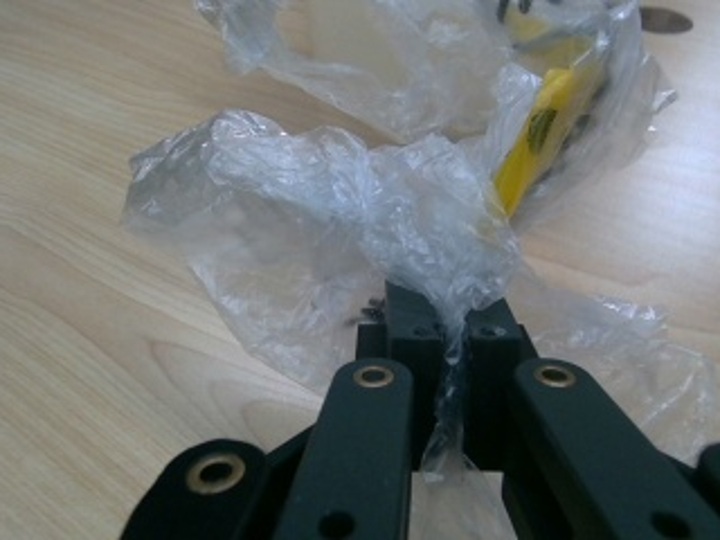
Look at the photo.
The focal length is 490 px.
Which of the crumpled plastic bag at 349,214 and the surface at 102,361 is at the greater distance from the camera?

the surface at 102,361

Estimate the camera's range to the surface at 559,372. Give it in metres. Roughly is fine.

~0.07 metres

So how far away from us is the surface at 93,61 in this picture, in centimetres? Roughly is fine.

~34 centimetres

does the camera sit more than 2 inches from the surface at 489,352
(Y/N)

Y

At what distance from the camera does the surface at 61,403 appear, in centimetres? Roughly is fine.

~17 centimetres

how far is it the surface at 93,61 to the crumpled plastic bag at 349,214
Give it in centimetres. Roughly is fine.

~31 centimetres

